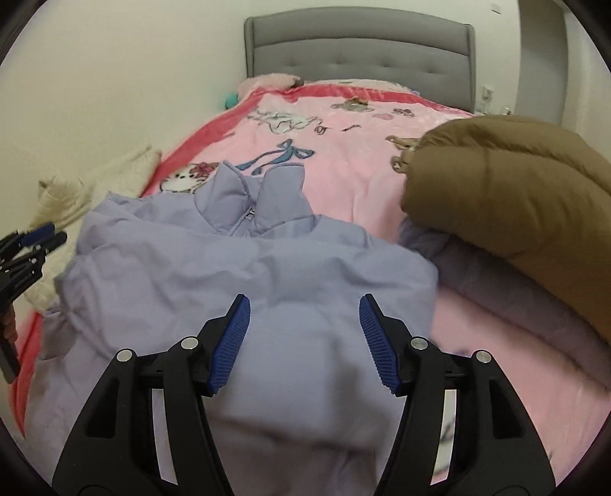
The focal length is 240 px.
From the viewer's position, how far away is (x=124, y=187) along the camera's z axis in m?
0.407

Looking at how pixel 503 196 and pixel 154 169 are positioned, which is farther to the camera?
pixel 154 169

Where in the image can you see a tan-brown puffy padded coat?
(516,191)

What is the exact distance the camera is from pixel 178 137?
0.903m

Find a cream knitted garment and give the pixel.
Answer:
[96,179]

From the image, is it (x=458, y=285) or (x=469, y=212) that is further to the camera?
(x=458, y=285)

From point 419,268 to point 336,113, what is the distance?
763 mm

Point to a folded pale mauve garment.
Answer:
[516,305]

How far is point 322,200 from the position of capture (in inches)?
15.08

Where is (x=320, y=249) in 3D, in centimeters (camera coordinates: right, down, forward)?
(1.4, 0.5, 19.7)

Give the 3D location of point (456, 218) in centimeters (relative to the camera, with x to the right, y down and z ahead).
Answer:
(15.4, -2.5, 20.2)

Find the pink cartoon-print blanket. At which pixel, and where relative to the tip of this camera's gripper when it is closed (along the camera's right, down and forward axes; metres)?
(344,160), offset (0.085, -0.214, 0.353)

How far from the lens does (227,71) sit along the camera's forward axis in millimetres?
1105

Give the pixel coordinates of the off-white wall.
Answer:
[96,76]

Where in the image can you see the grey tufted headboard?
[359,42]

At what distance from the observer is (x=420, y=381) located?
2.20 inches

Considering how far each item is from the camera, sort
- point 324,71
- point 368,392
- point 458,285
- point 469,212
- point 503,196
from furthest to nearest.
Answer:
point 324,71
point 458,285
point 469,212
point 503,196
point 368,392

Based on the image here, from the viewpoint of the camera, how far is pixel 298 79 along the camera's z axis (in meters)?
1.191

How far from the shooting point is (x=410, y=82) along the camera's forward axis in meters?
1.063

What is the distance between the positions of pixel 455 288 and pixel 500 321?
0.079m

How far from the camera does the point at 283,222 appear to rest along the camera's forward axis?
0.927 feet

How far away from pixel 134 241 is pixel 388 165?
1.532 ft

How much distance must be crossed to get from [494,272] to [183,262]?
32.6 centimetres
